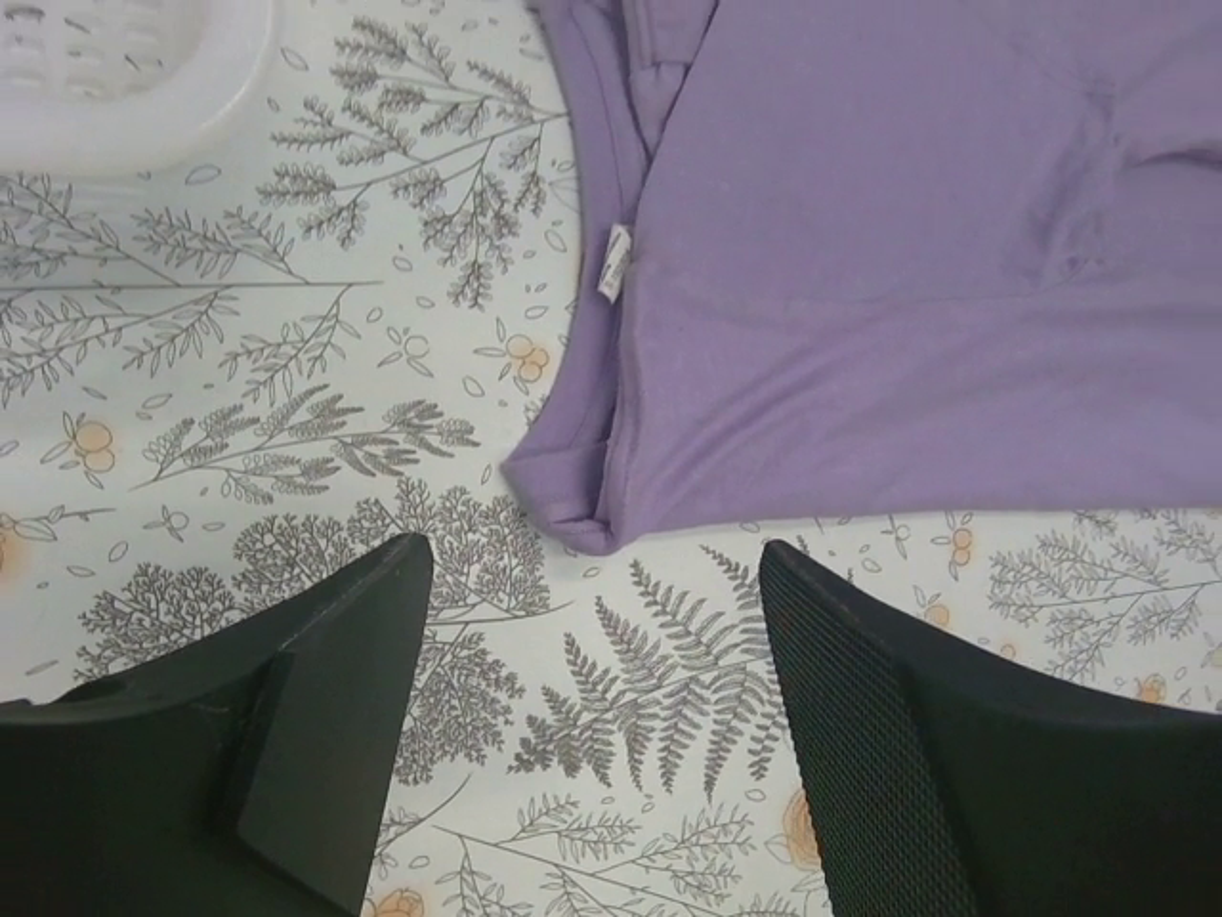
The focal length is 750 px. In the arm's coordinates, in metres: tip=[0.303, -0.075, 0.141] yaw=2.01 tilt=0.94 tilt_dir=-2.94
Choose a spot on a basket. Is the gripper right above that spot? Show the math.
Basket: at (90, 58)
Going straight down, the gripper lands at: (488, 524)
Offset right in the picture ≈ -0.127 m
Offset up in the picture ≈ 0.148 m
Picture right, in the arm's axes = (cos(yaw), sin(yaw)) = (cos(2.01), sin(2.01)) = (-0.425, 0.905)
Picture up, in the arm's axes = (-sin(yaw), cos(yaw)) = (-0.905, -0.425)
Move = offset right × picture right + offset up × picture up = -0.127 × (-0.425, 0.905) + 0.148 × (-0.905, -0.425) = (-0.080, -0.178) m
Goal = tip + move = (0.303, -0.075) + (-0.080, -0.178) = (0.223, -0.253) m
Distance to move = √((-0.080)² + (-0.178)²) = 0.195 m
Lined up (within 0.02 m)? 0.195 ≥ 0.02, so no
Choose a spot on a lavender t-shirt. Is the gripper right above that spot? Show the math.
Lavender t-shirt: at (927, 272)
Going straight down, the gripper lands at: (488, 524)
Offset right in the picture ≈ 0.187 m
Offset up in the picture ≈ 0.106 m
Picture right, in the arm's axes = (cos(yaw), sin(yaw)) = (cos(2.01), sin(2.01)) = (-0.425, 0.905)
Picture up, in the arm's axes = (-sin(yaw), cos(yaw)) = (-0.905, -0.425)
Move = offset right × picture right + offset up × picture up = 0.187 × (-0.425, 0.905) + 0.106 × (-0.905, -0.425) = (-0.175, 0.124) m
Goal = tip + move = (0.303, -0.075) + (-0.175, 0.124) = (0.128, 0.049) m
Distance to move = √((-0.175)² + 0.124²) = 0.214 m
Lined up (within 0.02 m)? 0.214 ≥ 0.02, so no
